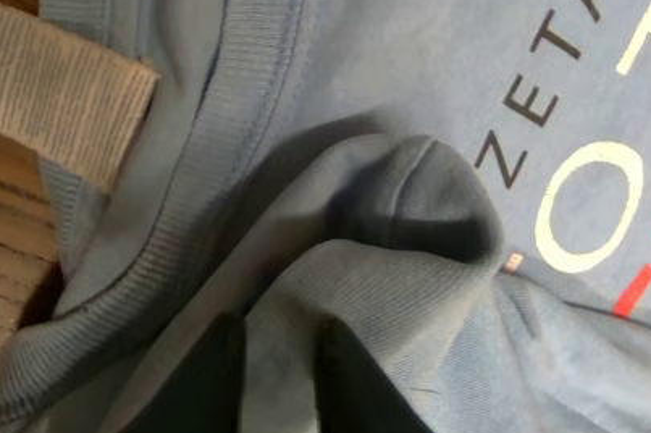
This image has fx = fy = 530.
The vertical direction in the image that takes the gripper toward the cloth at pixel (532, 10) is up.
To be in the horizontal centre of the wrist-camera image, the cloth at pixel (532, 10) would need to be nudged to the left.
